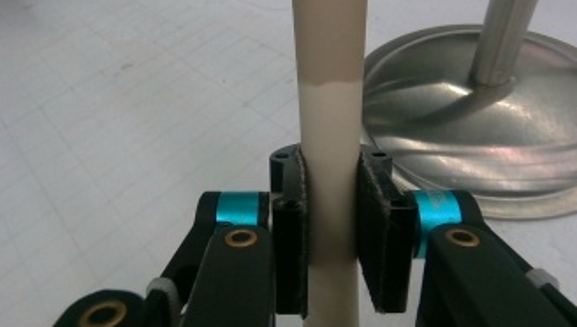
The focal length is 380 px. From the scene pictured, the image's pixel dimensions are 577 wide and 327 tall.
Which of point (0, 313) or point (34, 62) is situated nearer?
point (0, 313)

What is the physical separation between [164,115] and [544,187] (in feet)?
0.68

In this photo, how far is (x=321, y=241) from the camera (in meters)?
0.10

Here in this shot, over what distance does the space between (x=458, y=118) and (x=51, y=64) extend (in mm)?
299

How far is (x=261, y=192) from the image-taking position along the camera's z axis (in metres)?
0.09

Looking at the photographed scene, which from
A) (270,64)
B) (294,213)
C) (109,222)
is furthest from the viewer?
(270,64)

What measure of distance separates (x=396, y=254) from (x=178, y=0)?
1.085 feet

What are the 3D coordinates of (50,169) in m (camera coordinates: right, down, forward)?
(-0.140, 0.004, 0.224)

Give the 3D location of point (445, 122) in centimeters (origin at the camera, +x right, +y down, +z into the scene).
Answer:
(7.9, -2.1, 19.2)

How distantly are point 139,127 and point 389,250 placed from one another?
198 millimetres

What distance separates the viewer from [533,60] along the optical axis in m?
0.21

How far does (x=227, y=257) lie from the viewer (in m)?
0.06

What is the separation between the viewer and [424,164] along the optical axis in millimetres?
182

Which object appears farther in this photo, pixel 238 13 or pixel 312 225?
pixel 238 13

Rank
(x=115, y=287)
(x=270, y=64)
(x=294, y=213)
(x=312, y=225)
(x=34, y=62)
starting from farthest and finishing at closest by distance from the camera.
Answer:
(x=34, y=62) → (x=270, y=64) → (x=115, y=287) → (x=312, y=225) → (x=294, y=213)

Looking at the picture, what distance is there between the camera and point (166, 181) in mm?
204

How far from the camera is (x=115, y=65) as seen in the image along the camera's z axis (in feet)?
0.93

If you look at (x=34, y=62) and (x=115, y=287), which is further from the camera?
(x=34, y=62)

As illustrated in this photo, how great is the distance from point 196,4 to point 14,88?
0.512ft

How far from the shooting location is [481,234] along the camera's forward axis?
0.223ft

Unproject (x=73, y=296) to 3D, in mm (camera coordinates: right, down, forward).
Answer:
(-96, 60, 170)

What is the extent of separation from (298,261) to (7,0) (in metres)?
0.48

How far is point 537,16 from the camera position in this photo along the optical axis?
0.820 ft
